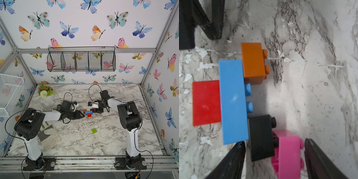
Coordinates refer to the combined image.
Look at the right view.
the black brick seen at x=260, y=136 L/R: Left
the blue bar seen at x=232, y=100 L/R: Left
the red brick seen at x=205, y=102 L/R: Left
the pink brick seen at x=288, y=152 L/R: Right
